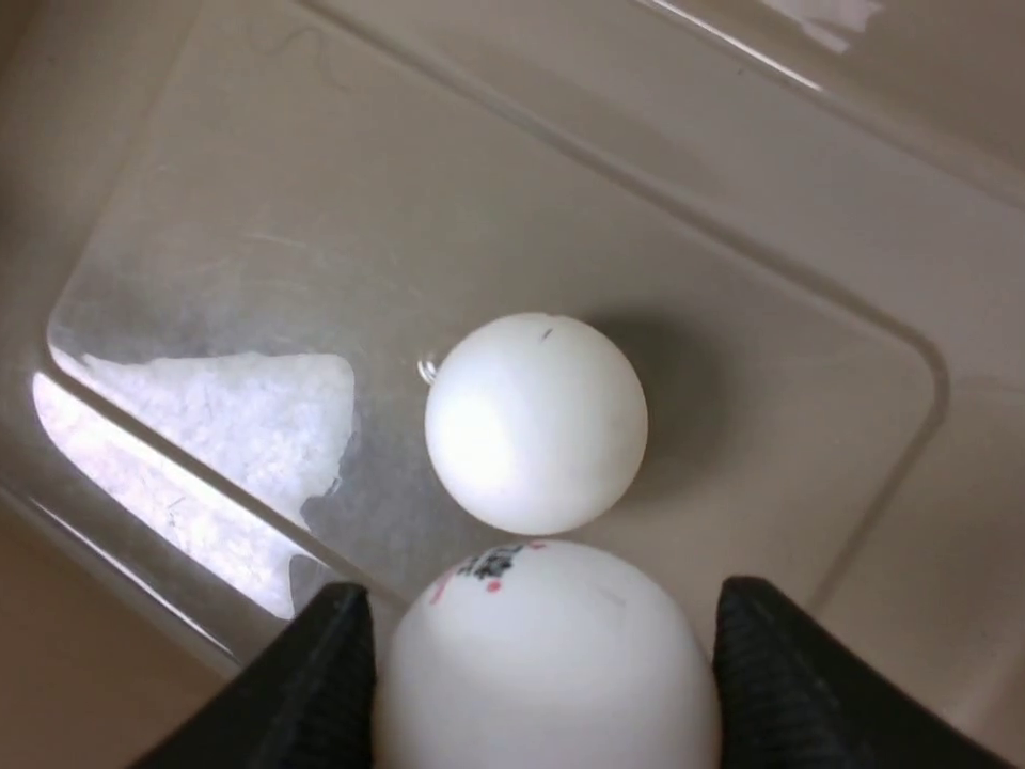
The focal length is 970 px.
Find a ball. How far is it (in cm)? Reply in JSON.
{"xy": [538, 423], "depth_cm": 16.0}
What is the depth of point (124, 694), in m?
0.195
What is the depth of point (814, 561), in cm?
18.6
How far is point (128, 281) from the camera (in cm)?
21.9
